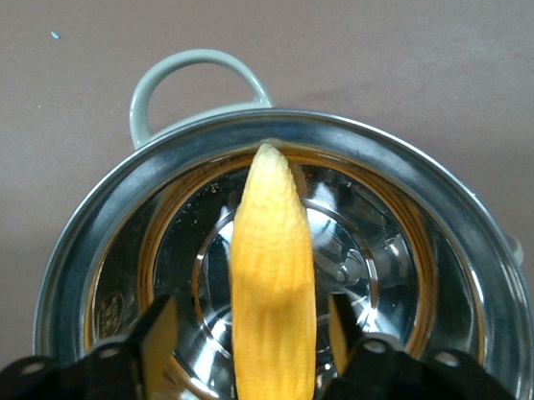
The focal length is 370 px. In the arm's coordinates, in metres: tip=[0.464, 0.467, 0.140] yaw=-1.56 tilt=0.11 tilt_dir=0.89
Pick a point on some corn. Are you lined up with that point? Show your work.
Corn: pixel (274, 255)
Going straight down, the gripper lands at: (256, 298)
Offset right in the picture ≈ 0.009 m
Offset up in the picture ≈ 0.021 m
Picture right, in the arm's axes = (cos(yaw), sin(yaw)) = (cos(-1.56), sin(-1.56)) = (0.011, -1.000)
Picture up, in the arm's axes = (-sin(yaw), cos(yaw)) = (1.000, 0.011)
Move = offset right × picture right + offset up × picture up = 0.009 × (0.011, -1.000) + 0.021 × (1.000, 0.011) = (0.021, -0.009) m
Target = tip + move = (0.464, 0.467) + (0.021, -0.009) = (0.485, 0.458) m
Distance to move = √(0.021² + (-0.009)²) = 0.023 m
Lined up (within 0.02 m)? 0.023 ≥ 0.02, so no
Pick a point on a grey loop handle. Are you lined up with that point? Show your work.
Grey loop handle: pixel (194, 83)
Going straight down, the gripper lands at: (256, 298)
Offset right in the picture ≈ -0.063 m
Offset up in the picture ≈ 0.124 m
Picture right, in the arm's axes = (cos(yaw), sin(yaw)) = (cos(-1.56), sin(-1.56)) = (0.011, -1.000)
Picture up, in the arm's axes = (-sin(yaw), cos(yaw)) = (1.000, 0.011)
Move = offset right × picture right + offset up × picture up = -0.063 × (0.011, -1.000) + 0.124 × (1.000, 0.011) = (0.123, 0.064) m
Target = tip + move = (0.464, 0.467) + (0.123, 0.064) = (0.587, 0.531) m
Distance to move = √(0.123² + 0.064²) = 0.139 m
Lined up (within 0.02 m)? 0.139 ≥ 0.02, so no
